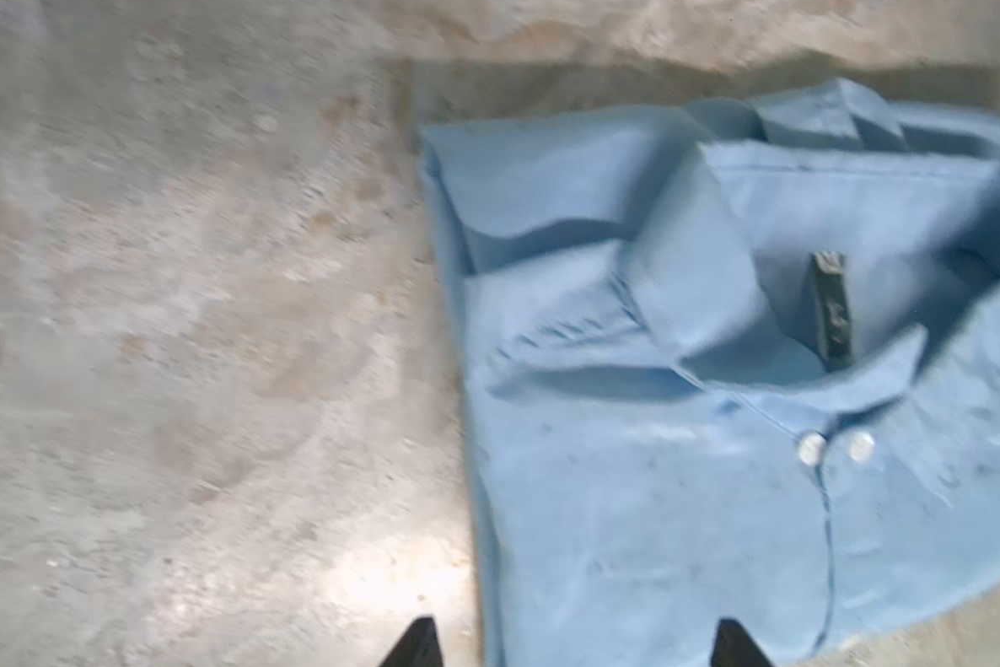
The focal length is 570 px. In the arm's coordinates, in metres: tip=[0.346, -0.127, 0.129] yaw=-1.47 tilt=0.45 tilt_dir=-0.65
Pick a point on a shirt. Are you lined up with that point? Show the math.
Shirt: pixel (740, 413)
Going straight down, the gripper lands at: (485, 465)
Error right in the image ≈ 0.089 m
Error up in the image ≈ 0.005 m
Image right, in the arm's axes = (cos(yaw), sin(yaw)) = (cos(-1.47), sin(-1.47)) = (0.101, -0.995)
Image up, in the arm's axes = (-sin(yaw), cos(yaw)) = (0.995, 0.101)
Move = error right × image right + error up × image up = 0.089 × (0.101, -0.995) + 0.005 × (0.995, 0.101) = (0.014, -0.088) m
Goal = tip + move = (0.346, -0.127) + (0.014, -0.088) = (0.360, -0.215) m
Distance to move = √(0.014² + (-0.088)²) = 0.089 m
Lined up (within 0.02 m)? 0.089 ≥ 0.02, so no
